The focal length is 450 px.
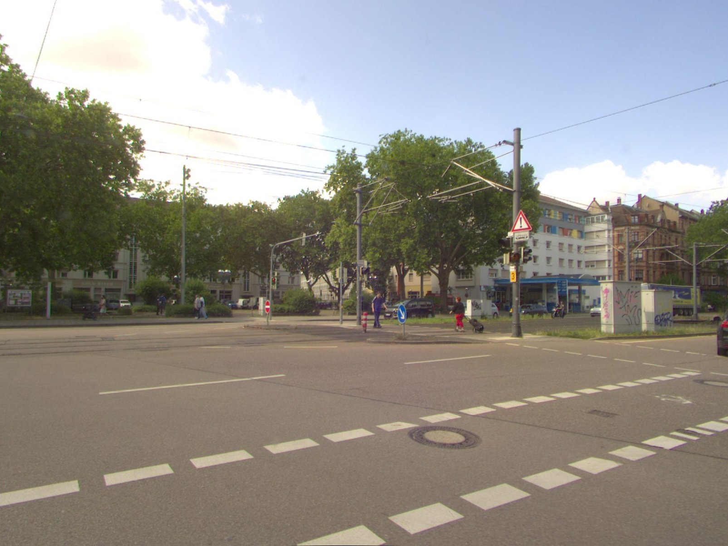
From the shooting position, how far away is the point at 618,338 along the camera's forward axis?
1733cm

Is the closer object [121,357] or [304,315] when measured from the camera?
[121,357]

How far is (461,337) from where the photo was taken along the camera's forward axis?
53.8 ft

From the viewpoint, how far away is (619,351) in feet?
46.2

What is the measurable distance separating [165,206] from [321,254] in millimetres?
23342

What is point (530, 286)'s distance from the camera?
7896 cm

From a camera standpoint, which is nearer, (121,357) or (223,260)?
(121,357)

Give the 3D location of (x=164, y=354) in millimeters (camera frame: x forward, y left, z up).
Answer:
(10718, 4919, -1915)

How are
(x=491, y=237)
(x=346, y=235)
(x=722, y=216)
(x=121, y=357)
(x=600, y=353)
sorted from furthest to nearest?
1. (x=722, y=216)
2. (x=346, y=235)
3. (x=491, y=237)
4. (x=600, y=353)
5. (x=121, y=357)

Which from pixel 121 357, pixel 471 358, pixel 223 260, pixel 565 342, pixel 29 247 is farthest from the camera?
pixel 223 260

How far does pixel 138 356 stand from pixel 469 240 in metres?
42.1

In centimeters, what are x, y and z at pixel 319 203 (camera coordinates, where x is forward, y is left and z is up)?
(7135, 724, 1071)

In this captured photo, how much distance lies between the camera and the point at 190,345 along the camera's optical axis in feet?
41.8

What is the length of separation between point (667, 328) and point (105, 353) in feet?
70.9

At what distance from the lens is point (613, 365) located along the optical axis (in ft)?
36.3

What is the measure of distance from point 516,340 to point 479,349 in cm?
330

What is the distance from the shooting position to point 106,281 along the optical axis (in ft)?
251

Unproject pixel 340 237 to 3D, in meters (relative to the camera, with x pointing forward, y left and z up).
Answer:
(58.81, 3.11, 4.55)

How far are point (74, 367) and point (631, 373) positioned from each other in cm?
1170

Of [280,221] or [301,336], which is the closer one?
[301,336]

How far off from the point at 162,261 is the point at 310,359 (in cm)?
5521

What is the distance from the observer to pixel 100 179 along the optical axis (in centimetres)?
3221

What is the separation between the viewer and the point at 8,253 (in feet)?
117
